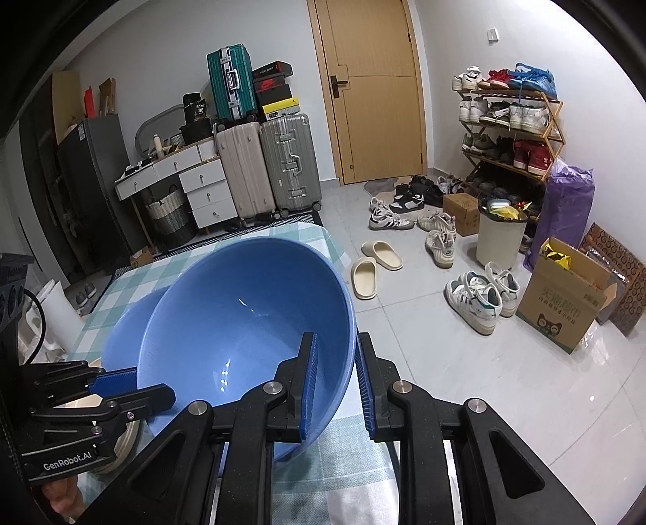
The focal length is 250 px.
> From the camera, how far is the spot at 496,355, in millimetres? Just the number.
737
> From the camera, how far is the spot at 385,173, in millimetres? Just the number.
2499
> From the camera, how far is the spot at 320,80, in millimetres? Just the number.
1779
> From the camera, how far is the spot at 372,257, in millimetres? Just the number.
1223
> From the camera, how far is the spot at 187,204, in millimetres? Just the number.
1881
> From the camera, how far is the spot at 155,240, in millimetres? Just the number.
1909
